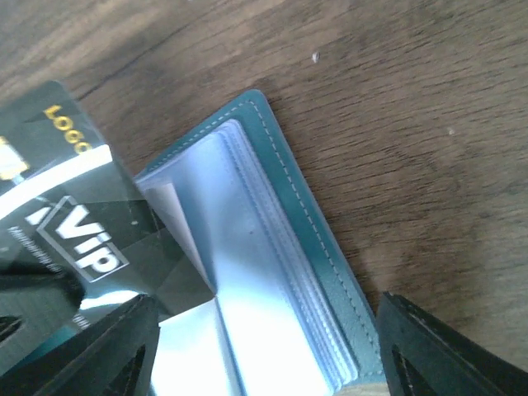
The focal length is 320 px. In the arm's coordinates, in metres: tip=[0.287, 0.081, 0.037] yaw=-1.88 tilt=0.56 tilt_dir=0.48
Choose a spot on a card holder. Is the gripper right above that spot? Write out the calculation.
Card holder: at (295, 313)
Going straight down, the gripper lands at: (288, 294)
Gap right in the image ~ 0.002 m
Gap up in the image ~ -0.007 m
Image right, in the arm's axes = (cos(yaw), sin(yaw)) = (cos(-1.88), sin(-1.88)) = (-0.304, -0.953)
Image up, in the arm's axes = (-sin(yaw), cos(yaw)) = (0.953, -0.304)
Move = gap right * image right + gap up * image up = 0.002 * (-0.304, -0.953) + (-0.007) * (0.953, -0.304) = (-0.007, 0.000) m
Goal = tip + move = (0.287, 0.081) + (-0.007, 0.000) = (0.280, 0.081) m
Length of the move = sqrt((-0.007)**2 + 0.000**2) = 0.007 m
Lined up (within 0.02 m)? 0.007 < 0.02, so yes
